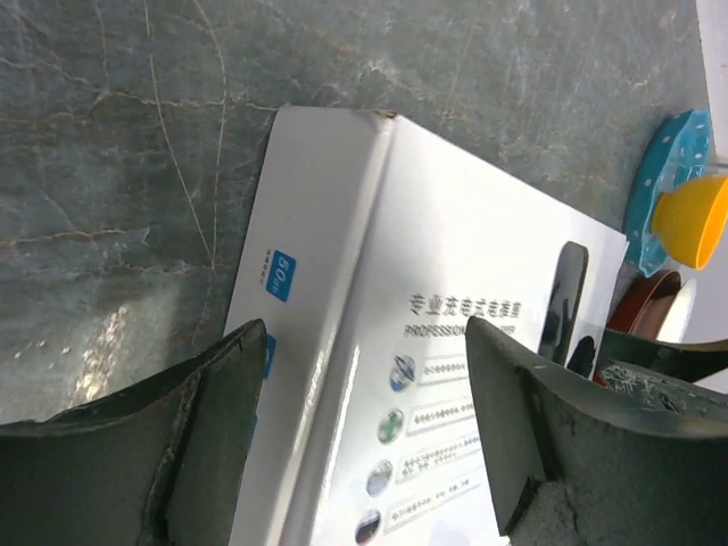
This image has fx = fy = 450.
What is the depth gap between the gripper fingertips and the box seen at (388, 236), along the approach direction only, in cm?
Roughly 1.6 centimetres
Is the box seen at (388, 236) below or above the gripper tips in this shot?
Above
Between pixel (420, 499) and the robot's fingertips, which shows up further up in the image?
The robot's fingertips
